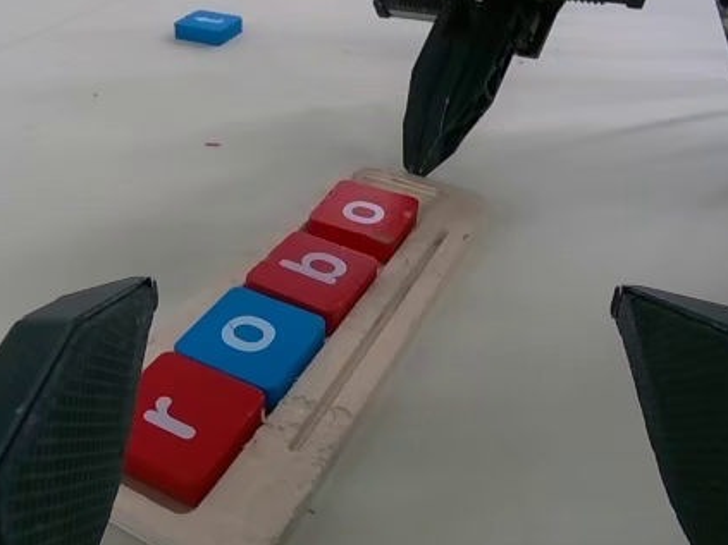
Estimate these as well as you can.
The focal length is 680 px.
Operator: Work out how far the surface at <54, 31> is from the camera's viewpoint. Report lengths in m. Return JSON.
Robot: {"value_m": 0.403}
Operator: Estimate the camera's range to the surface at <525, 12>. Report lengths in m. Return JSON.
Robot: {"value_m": 0.263}
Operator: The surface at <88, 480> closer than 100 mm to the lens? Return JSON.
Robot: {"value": true}
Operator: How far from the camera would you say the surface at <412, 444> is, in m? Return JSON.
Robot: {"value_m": 0.177}
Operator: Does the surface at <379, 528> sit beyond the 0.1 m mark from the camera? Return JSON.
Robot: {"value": true}
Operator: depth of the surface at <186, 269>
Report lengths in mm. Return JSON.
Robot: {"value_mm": 229}
